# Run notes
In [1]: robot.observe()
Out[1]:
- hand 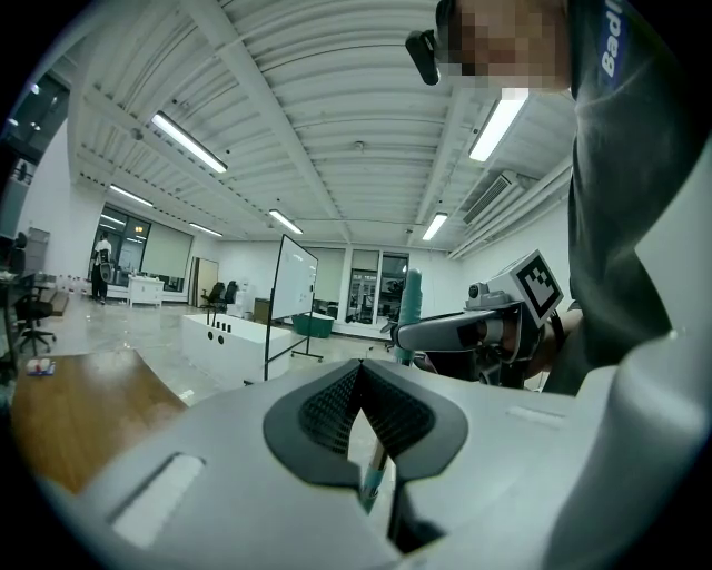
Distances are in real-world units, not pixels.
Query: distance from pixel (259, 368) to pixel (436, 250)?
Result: 4.79 m
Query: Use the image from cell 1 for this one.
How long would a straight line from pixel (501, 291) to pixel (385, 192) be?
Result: 2.84 m
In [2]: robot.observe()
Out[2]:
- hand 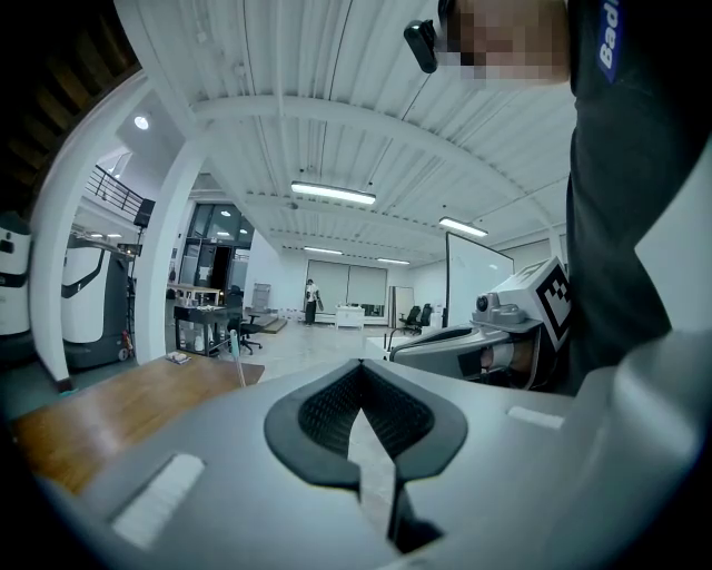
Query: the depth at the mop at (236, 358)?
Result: 0.51 m
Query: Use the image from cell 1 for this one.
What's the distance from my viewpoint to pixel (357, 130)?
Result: 1.48 m
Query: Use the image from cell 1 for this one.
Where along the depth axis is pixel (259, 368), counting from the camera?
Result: 1.50 m
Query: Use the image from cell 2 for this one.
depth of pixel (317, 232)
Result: 4.54 m
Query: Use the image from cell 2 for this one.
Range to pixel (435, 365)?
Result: 0.12 m
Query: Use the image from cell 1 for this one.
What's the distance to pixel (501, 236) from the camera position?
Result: 2.57 m
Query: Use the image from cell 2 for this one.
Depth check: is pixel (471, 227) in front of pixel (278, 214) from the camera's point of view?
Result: yep
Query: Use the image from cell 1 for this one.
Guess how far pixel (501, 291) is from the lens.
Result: 0.15 m
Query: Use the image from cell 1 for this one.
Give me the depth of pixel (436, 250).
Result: 4.52 m
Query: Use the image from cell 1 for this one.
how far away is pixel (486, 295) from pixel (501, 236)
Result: 3.62 m
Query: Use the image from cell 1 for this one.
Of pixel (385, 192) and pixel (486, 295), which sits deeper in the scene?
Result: pixel (385, 192)
